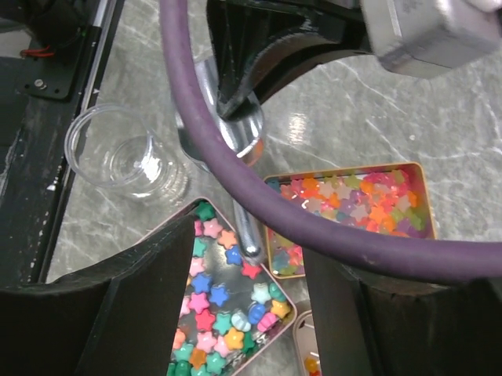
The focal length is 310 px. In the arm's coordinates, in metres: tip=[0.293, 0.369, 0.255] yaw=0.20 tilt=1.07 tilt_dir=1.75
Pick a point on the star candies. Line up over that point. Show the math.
Star candies: at (216, 313)
Where the gripper would land: (246, 224)
Gap right in the image ≈ -0.035 m
Gap up in the image ≈ -0.087 m
Image right, in the arm's axes = (cos(yaw), sin(yaw)) = (cos(0.20), sin(0.20)) = (0.980, 0.199)
Image up, in the arm's axes = (-sin(yaw), cos(yaw)) = (-0.199, 0.980)
Move = gap right × image right + gap up × image up = -0.035 × (0.980, 0.199) + (-0.087) × (-0.199, 0.980) = (-0.017, -0.092) m
New position = tip + move = (0.293, 0.369) + (-0.017, -0.092) = (0.276, 0.277) m
Distance to move = √((-0.017)² + (-0.092)²) = 0.094 m
Lined up before the move (within 0.02 m)? 0.094 ≥ 0.02, so no
